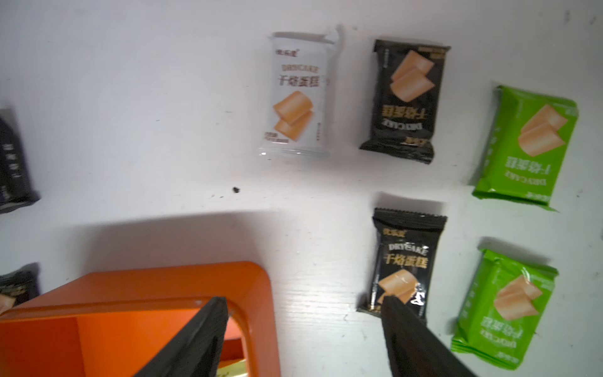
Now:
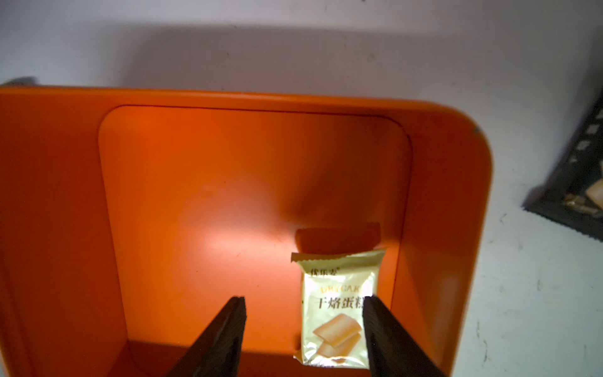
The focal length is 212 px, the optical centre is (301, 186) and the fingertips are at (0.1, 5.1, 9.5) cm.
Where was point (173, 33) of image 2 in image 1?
[114, 229]
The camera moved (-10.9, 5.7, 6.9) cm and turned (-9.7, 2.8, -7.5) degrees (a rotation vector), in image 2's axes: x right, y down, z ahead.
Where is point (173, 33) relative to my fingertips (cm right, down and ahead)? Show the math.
In image 1: (114, 229)
Lens distortion: small, but non-square pixels can throw off triangulation
Estimated depth ≈ 11.1 cm
Right of the camera ≈ -6.8 cm
Down from the camera ≈ -7.5 cm
From the fingertips = (right, down, depth) - fingertips = (-6.8, -7.5, 11.1) - (0.1, 5.1, 9.5) = (-6.9, -12.6, 1.6) cm
Between the fingers? no
